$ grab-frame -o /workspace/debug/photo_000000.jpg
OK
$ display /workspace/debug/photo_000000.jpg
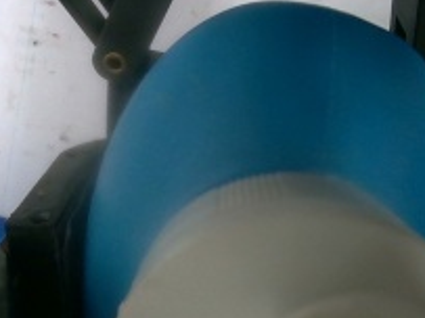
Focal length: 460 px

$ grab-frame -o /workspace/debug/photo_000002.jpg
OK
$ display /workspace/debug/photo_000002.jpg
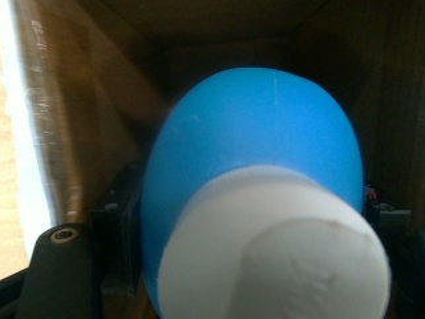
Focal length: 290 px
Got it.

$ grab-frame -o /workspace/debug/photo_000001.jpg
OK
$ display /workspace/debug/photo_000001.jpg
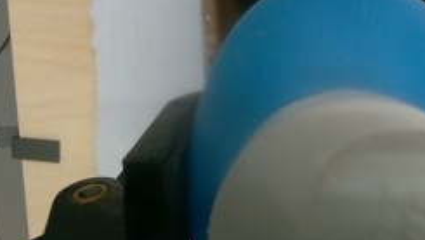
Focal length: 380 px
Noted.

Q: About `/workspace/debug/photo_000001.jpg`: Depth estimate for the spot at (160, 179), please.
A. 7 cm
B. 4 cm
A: A
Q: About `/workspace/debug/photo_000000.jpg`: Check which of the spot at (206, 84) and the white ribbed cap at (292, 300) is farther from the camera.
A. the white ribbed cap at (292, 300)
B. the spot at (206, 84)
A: B
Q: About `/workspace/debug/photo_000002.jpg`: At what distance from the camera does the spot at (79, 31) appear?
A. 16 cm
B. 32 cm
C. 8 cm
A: C
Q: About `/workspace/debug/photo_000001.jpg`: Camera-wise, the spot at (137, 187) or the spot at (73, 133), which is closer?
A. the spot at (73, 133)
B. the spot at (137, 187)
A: B
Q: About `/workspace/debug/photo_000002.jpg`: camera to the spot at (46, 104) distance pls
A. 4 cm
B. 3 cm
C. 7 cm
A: C
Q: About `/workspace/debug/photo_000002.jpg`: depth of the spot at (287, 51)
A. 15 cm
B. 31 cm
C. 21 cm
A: C
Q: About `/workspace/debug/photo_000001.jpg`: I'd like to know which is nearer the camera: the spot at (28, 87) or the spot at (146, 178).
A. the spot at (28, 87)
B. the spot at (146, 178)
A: B
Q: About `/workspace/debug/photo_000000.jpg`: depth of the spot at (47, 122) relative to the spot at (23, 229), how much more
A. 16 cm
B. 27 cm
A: B
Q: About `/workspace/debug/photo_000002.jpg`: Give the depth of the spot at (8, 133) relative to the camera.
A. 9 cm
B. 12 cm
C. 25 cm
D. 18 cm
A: C
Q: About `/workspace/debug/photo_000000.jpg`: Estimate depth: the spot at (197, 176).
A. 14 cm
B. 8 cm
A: B
